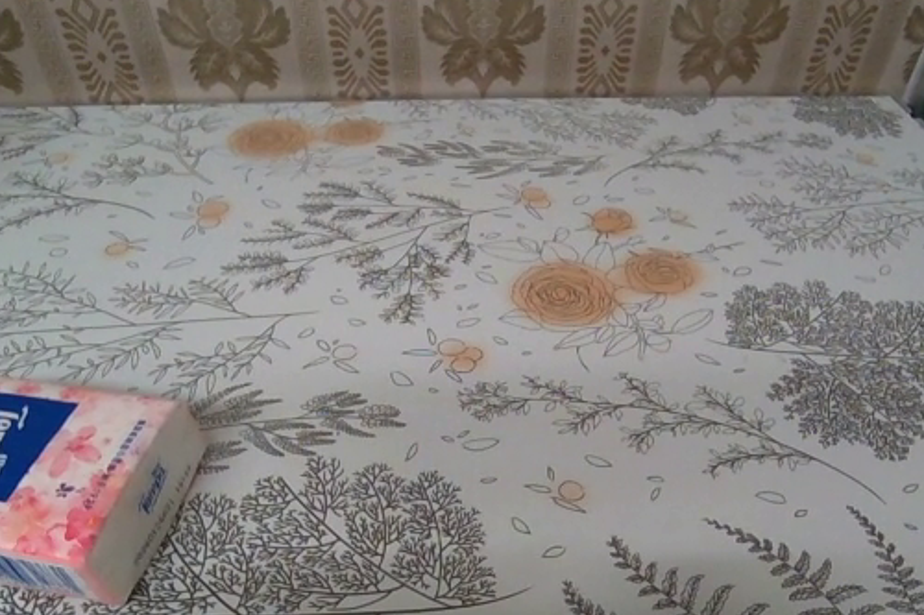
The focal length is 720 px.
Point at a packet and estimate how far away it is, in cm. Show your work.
Location: (39, 482)
Endpoints: (30, 586), (58, 387)
Size in pixels = sqrt((58 - 30)**2 + (586 - 387)**2) = 201 px
Real size ~ 5.3 cm
Distance = focal length * real size / size in pixels = 720 * 5.3 / 201 = 19.0 cm
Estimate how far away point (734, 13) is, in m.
0.405
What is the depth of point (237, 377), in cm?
24.0
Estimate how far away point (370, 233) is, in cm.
30.0
